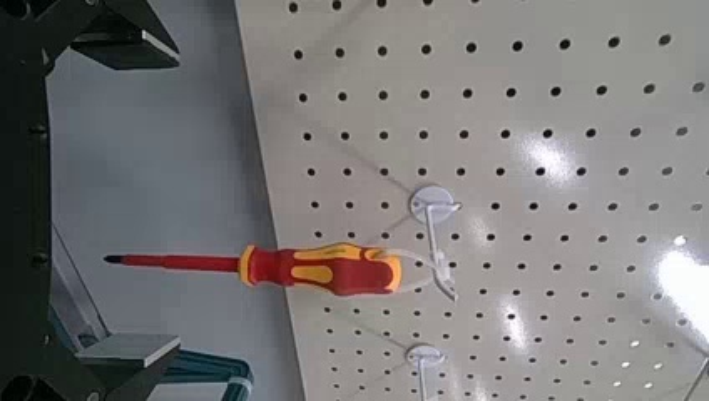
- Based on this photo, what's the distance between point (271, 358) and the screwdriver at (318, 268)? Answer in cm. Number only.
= 28.5
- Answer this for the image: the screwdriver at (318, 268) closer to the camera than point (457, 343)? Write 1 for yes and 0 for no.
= 1
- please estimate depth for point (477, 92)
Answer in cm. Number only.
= 24.5
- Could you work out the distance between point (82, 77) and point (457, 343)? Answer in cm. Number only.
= 41.1
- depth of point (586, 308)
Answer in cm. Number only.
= 31.9
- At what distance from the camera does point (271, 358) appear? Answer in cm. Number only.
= 44.3
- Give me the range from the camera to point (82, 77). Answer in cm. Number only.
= 29.8
